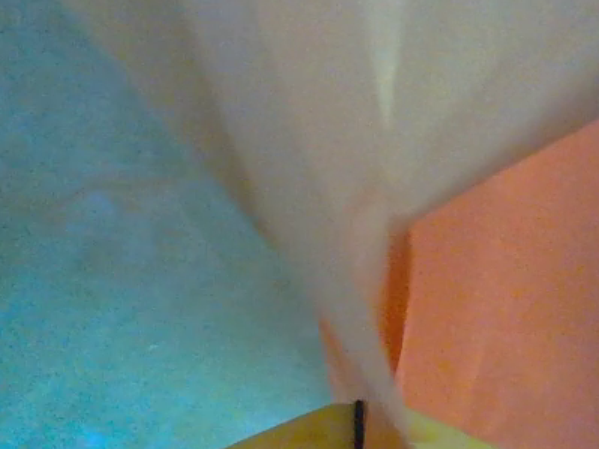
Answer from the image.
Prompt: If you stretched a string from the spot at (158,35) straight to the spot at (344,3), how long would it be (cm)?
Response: 5.1 centimetres or so.

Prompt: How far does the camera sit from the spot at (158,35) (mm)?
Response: Close to 123 millimetres.

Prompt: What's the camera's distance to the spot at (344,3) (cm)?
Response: Somewhere near 14.9 centimetres.

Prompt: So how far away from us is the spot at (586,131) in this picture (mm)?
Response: About 220 millimetres.

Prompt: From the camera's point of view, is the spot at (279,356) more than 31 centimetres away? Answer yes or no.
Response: no

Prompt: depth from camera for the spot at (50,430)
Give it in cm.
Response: It's 11.9 centimetres away.

